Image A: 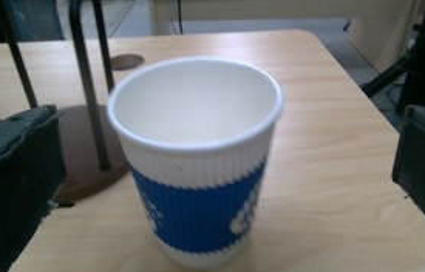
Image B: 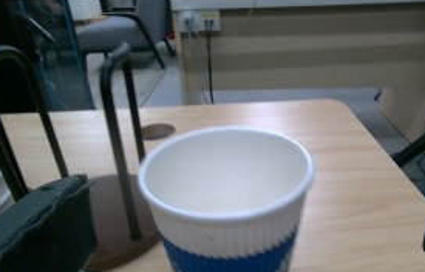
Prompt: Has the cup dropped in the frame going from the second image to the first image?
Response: no

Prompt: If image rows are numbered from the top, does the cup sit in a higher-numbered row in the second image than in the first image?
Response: yes

